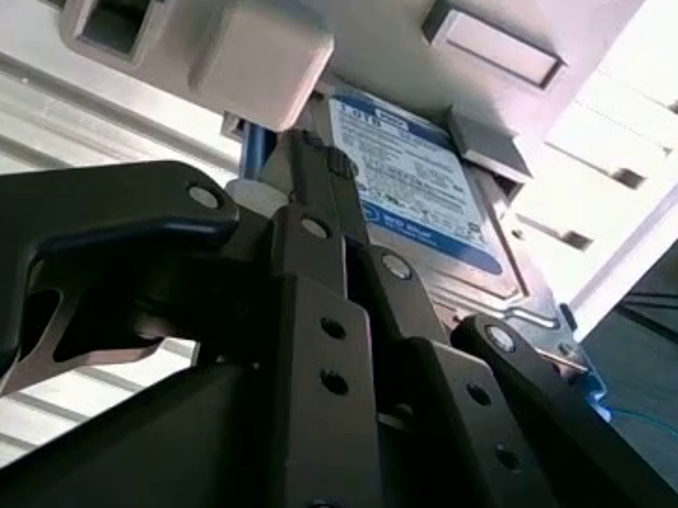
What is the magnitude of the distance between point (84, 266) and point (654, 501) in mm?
79

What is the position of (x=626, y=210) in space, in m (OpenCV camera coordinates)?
(0.141, -0.022, 0.381)

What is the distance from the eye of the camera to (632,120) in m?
0.354

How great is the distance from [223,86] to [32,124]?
0.194 metres

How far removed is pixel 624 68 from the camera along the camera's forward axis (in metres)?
0.339

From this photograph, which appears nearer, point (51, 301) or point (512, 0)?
point (51, 301)

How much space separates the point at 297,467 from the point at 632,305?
1.496m

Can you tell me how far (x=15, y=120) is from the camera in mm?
331

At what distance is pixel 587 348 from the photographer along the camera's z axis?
1.545m

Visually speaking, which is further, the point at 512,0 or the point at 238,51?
the point at 512,0

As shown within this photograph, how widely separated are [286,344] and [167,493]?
2.4 cm

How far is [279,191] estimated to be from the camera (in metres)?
0.146

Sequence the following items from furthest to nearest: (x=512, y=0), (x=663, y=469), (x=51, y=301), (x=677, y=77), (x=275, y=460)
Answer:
(x=663, y=469), (x=677, y=77), (x=512, y=0), (x=51, y=301), (x=275, y=460)

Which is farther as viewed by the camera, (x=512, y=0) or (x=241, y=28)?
(x=512, y=0)

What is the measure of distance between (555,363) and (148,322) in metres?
0.144

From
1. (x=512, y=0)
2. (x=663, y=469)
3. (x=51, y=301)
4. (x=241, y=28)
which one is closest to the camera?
(x=51, y=301)

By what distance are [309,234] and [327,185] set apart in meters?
0.029

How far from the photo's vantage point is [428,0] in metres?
0.307

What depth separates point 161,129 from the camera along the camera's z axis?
0.339m

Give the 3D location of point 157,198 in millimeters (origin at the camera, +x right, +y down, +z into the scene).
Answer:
(-27, -8, 107)

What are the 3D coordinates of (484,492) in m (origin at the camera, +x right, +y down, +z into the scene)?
(0.015, 0.025, 0.081)

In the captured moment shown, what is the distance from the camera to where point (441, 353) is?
103 millimetres

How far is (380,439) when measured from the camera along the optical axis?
0.305ft
